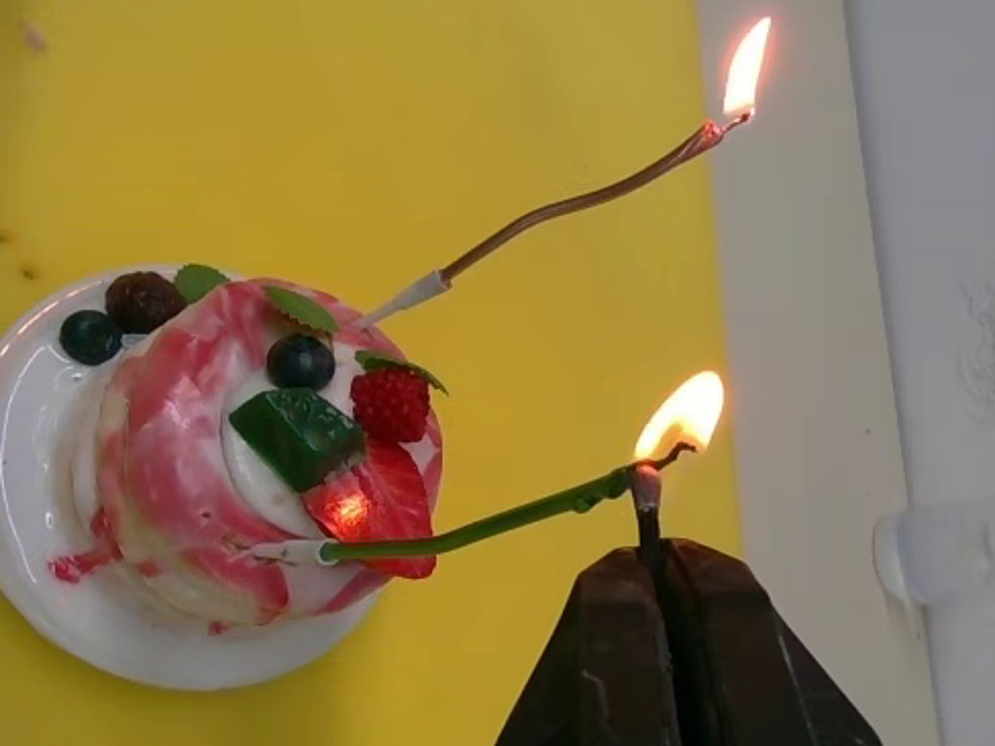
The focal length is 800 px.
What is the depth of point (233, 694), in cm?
23.1
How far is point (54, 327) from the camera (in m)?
0.20
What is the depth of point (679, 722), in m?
0.07
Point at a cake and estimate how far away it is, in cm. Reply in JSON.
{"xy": [172, 494], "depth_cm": 16.9}
